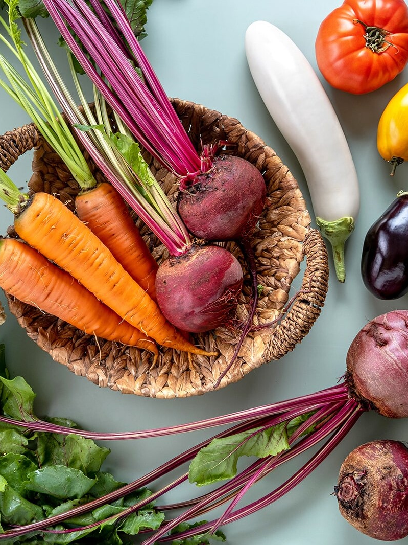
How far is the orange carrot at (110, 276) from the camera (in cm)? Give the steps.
Edges: (24, 207), (212, 355)
True size ≈ 18.1 cm
Size in pixels = sqrt((212 - 24)^2 + (355 - 207)^2) = 239 px
Focal length ≈ 940 px
Distance = focal length * true size / size in pixels = 940 * 18.1 / 239 = 71.2 cm
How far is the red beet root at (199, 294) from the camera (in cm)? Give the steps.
Edges: (155, 284), (242, 284)
True size ≈ 6.6 cm
Size in pixels = 242 - 155 = 87 px
Distance = focal length * true size / size in pixels = 940 * 6.6 / 87 = 71.3 cm
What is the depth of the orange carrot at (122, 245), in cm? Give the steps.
Edges: (75, 200), (155, 289)
True size ≈ 9.3 cm
Size in pixels = sqrt((155 - 75)^2 + (289 - 200)^2) = 120 px
Distance = focal length * true size / size in pixels = 940 * 9.3 / 120 = 72.8 cm
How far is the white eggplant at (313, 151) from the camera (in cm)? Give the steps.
Edges: (244, 34), (345, 271)
True size ≈ 20.5 cm
Size in pixels = sqrt((345 - 244)^2 + (271 - 34)^2) = 258 px
Distance = focal length * true size / size in pixels = 940 * 20.5 / 258 = 74.7 cm
